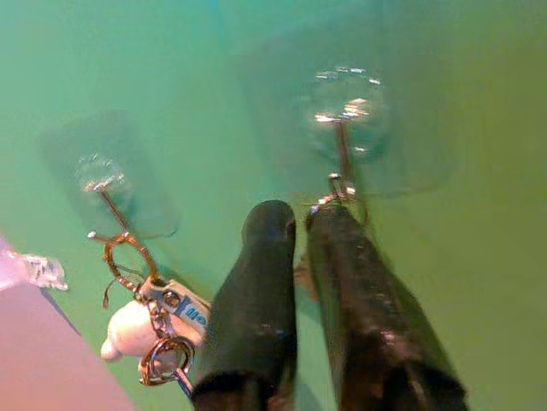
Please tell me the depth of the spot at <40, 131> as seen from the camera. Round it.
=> 14 centimetres
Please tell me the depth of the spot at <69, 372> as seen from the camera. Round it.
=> 27 centimetres
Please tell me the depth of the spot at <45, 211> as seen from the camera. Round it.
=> 17 centimetres
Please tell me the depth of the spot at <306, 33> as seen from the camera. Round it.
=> 10 centimetres
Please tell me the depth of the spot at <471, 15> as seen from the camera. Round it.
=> 8 centimetres
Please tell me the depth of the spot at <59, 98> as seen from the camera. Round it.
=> 13 centimetres
